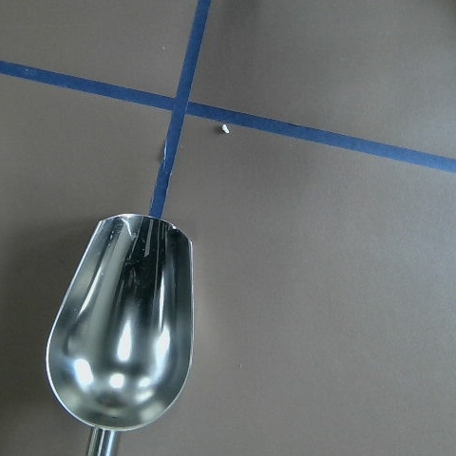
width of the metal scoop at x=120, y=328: 0.10 m
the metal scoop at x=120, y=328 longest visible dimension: 0.15 m
